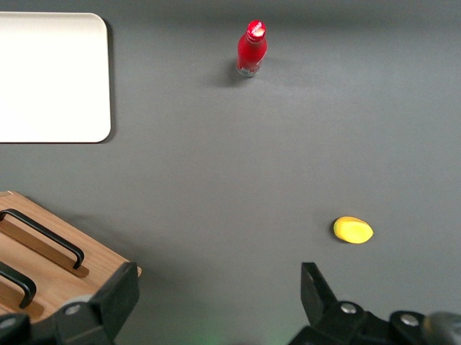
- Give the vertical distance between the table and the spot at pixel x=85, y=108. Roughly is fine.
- about 0 millimeters
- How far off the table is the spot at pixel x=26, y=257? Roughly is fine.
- about 184 millimeters
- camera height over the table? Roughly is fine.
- about 621 millimeters
